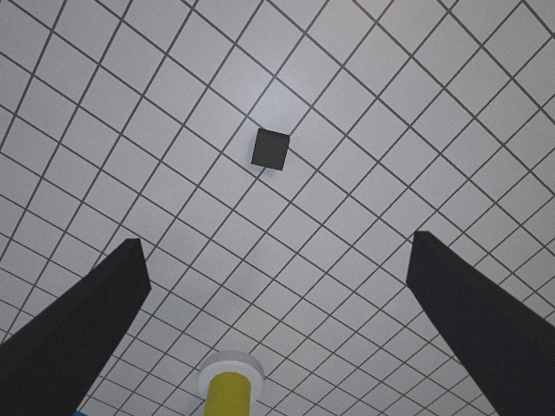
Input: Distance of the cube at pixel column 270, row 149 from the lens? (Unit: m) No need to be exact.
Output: I'd say 0.28 meters.
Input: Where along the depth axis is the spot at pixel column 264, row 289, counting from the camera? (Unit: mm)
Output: 377 millimeters from the camera.
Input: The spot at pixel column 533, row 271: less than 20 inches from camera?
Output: yes
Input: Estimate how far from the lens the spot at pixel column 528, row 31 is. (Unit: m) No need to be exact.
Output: 0.28 meters or so.
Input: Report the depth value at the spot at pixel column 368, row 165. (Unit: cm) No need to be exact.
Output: 32 centimeters from the camera.
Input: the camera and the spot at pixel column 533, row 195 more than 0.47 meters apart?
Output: no
